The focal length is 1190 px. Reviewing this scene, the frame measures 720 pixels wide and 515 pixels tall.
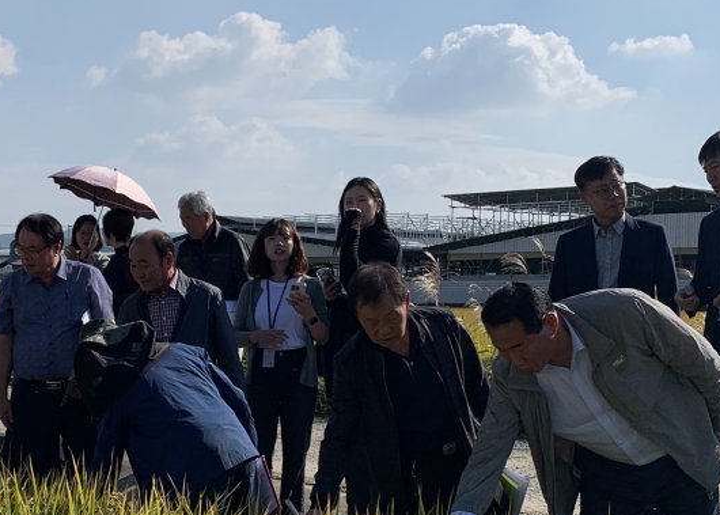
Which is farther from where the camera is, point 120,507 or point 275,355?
point 275,355

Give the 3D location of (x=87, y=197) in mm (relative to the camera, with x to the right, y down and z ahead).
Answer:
(-1957, -438, 8469)

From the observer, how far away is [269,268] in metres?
5.59

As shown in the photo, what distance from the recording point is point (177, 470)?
13.3 ft

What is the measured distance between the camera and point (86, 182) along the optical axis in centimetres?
835

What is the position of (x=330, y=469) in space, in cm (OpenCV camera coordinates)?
(-10, 74, 412)

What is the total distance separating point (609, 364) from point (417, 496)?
0.92 meters

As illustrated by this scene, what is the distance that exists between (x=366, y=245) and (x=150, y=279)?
1.19m

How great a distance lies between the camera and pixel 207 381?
439 cm

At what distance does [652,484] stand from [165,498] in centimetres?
154

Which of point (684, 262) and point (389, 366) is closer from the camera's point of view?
point (389, 366)

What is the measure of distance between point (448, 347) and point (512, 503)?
590 mm

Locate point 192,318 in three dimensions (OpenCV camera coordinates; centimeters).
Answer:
(-73, 26, 513)

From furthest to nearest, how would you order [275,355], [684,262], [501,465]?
[684,262] → [275,355] → [501,465]

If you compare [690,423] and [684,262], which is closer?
[690,423]

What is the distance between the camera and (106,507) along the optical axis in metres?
3.64

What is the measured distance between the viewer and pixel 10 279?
5.34 m

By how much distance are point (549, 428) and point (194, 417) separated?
48.3 inches

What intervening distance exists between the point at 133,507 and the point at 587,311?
1511 mm

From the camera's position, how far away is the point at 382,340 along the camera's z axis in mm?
3869

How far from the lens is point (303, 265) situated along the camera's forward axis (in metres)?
5.68

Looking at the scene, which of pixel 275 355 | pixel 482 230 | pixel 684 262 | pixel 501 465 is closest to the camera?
pixel 501 465

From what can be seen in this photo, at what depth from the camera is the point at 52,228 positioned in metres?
5.14
